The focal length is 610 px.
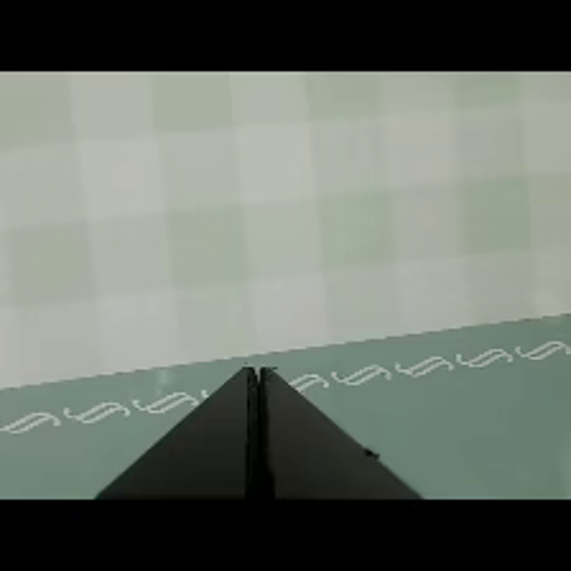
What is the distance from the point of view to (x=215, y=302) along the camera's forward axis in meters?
0.32

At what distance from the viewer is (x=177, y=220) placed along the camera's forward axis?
1.023 feet

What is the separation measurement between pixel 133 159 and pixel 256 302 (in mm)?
95

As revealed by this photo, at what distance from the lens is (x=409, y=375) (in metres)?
0.33

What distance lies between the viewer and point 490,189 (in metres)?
0.33

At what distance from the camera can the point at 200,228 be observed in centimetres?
31.3

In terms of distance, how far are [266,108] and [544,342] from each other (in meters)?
0.20

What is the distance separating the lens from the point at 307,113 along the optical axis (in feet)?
1.04

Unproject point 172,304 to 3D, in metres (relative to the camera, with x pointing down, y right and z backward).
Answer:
(0.005, -0.048, -0.314)

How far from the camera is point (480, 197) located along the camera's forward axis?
0.33 meters

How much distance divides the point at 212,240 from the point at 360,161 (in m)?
0.09

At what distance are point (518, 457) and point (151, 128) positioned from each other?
10.50 inches

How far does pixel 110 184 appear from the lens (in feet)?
1.01

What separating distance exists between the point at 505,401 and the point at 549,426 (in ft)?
0.10

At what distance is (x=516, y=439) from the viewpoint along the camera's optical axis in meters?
0.34

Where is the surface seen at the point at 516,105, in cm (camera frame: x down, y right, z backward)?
(-10.3, 13.5, -33.1)

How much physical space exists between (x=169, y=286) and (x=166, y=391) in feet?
0.18

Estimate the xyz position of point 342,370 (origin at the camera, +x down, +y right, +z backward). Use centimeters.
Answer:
(4.0, 4.1, -32.7)
